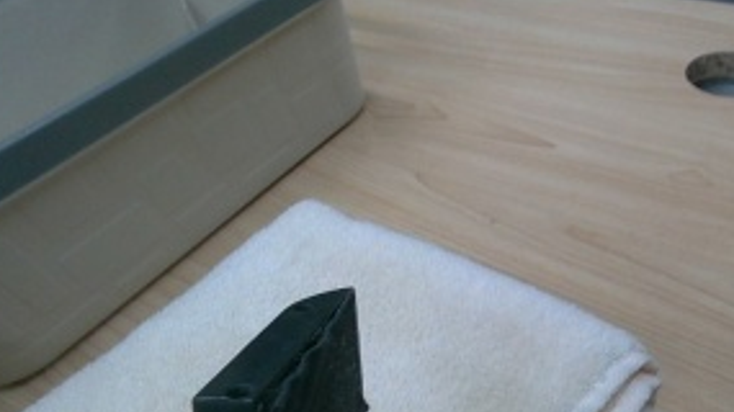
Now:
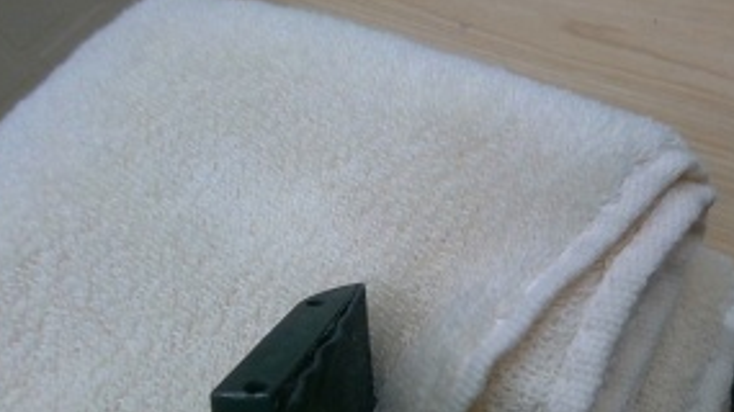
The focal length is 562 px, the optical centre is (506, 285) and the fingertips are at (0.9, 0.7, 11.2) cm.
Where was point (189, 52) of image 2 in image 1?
[329, 257]
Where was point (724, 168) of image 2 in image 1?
[675, 350]
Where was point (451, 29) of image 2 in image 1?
[483, 224]
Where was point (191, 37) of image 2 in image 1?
[331, 247]
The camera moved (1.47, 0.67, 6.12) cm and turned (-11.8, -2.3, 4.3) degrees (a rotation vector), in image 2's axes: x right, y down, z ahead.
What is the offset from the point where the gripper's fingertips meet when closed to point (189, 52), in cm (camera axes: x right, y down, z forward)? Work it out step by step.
Match in image 1: (329, 257)
Lens distortion: small
Without the rotation = (329, 257) rotated by (11.8, 2.3, -4.3) degrees = (343, 152)
Shift in x = 343 - 189 = 154 px
Pixels from centre = 343 - 506 = -163 px
Depth = (focal length * move right - pixels from centre * move ahead) / shift = (562 * 1.47 - (-163) * 6.12) / 154 = (826.14 - (-997.56)) / 154 = 1823.7 / 154 = 11.8 cm
Right of the camera = (x - centre x) * depth / focal length = (189 - 506) * 11.8 / 562 = -6.7 cm
Down from the camera = (y - centre y) * depth / focal length = (52 - 285) * 11.8 / 562 = -4.9 cm
From the fingertips = (right, down, depth) - fingertips = (-6.7, -4.9, 11.8) - (0.9, 0.7, 11.2) = (-7.6, -5.6, 0.6) cm
Between the fingers? no
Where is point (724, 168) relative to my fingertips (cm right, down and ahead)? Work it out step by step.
Match in image 1: (675, 350)
Lens distortion: small
Without the rotation = (675, 350) rotated by (11.8, 2.3, -4.3) degrees = (700, 220)
Shift in y = 220 - 168 = 52 px
Pixels from centre = 220 - 285 = -65 px
Depth = (focal length * move down - pixels from centre * move ahead) / shift = (562 * 0.67 - (-65) * 6.12) / 52 = (376.54 - (-397.8)) / 52 = 774.34 / 52 = 14.9 cm
Right of the camera = (x - centre x) * depth / focal length = (724 - 506) * 14.9 / 562 = 5.8 cm
Down from the camera = (y - centre y) * depth / focal length = (168 - 285) * 14.9 / 562 = -3.1 cm
From the fingertips = (right, down, depth) - fingertips = (5.8, -3.1, 14.9) - (0.9, 0.7, 11.2) = (4.9, -3.8, 3.7) cm
Between the fingers? no
